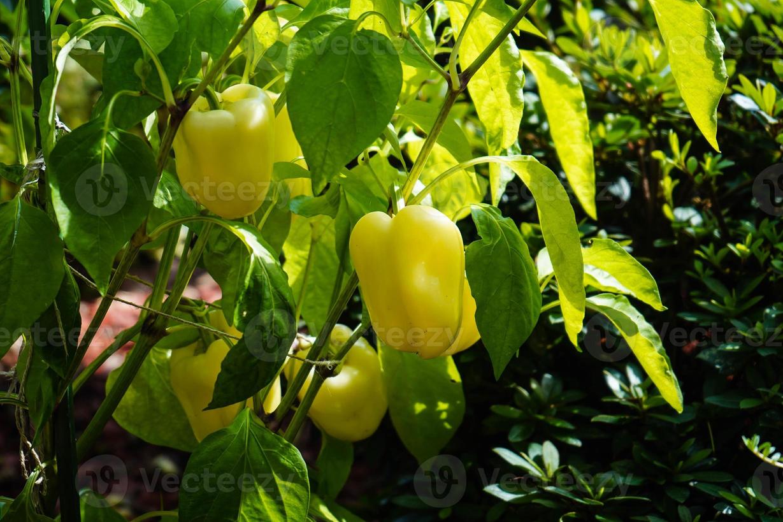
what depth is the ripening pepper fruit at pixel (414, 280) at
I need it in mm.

Somewhere near 760 mm.

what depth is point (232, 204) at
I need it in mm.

Somewhere near 752 mm.

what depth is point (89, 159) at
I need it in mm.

Somewhere near 703 mm.

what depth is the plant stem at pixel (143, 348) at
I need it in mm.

Somewhere near 848 mm.

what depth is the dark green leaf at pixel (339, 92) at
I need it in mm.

Somewhere near 716 mm.

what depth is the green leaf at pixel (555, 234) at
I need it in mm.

Somewhere near 761 mm.

